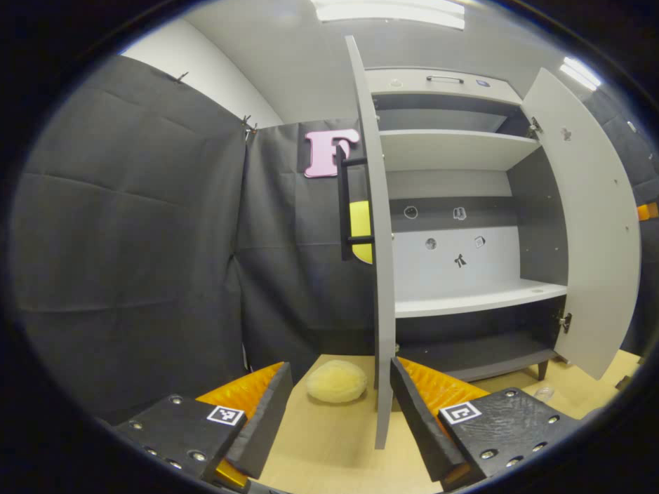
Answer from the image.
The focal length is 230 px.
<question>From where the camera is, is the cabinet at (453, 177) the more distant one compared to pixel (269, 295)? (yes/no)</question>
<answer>No.</answer>
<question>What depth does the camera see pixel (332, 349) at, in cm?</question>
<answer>95cm.</answer>
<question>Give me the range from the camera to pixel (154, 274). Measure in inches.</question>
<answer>25in.</answer>
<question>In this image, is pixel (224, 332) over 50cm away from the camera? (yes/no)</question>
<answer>Yes.</answer>
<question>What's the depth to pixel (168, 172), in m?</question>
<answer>0.71m.</answer>
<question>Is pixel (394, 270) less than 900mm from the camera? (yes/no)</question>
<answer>Yes.</answer>
